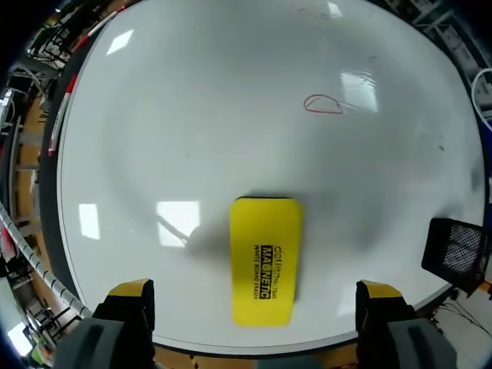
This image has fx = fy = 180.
Prompt: The yellow eraser is how far from the camera?
Response: Estimated at 122mm.

Prompt: Am I right that the yellow eraser is wider than 120mm?
Response: No

